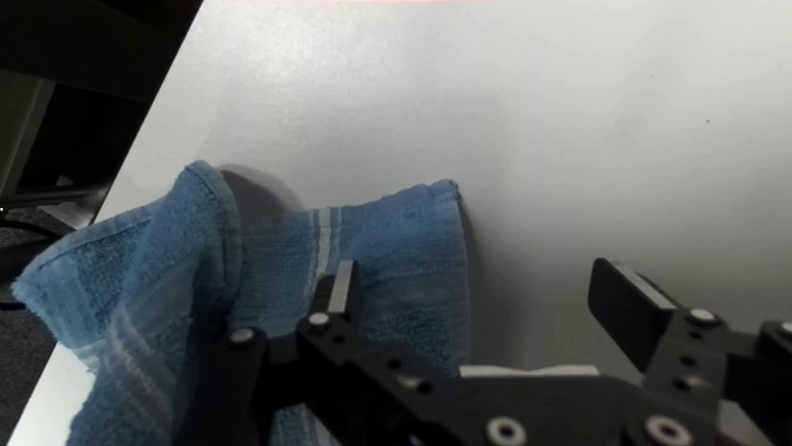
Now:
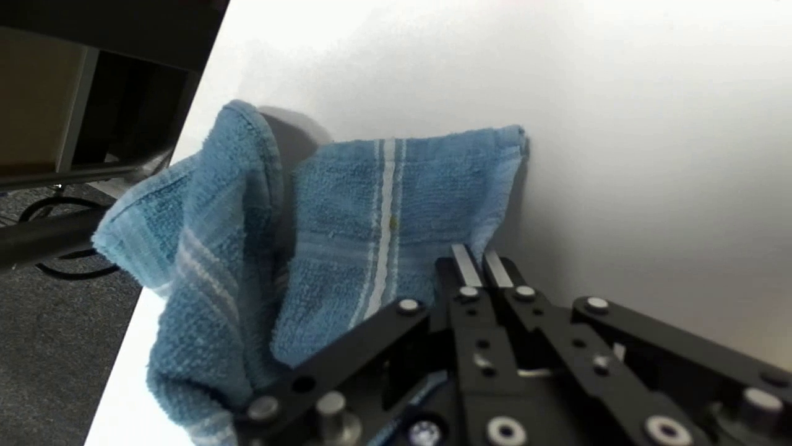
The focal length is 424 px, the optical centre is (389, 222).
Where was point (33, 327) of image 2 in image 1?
out of view
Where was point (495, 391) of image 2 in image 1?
on the gripper
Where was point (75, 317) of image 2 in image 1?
[14, 340]
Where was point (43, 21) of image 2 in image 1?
out of view
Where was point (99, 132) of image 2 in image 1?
[52, 155]
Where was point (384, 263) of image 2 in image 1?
hidden
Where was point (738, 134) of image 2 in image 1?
[670, 245]
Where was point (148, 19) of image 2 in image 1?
[107, 54]
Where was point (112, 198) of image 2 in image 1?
[62, 223]
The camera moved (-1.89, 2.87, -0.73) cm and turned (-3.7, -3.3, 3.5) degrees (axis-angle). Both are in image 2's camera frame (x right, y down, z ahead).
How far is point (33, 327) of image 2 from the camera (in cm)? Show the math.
In image 1: out of view, so can't triangulate
Estimated depth ≈ 137.3 cm
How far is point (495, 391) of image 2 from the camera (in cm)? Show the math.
In image 1: it moves with the camera, so can't triangulate
Estimated depth ≈ 8.0 cm
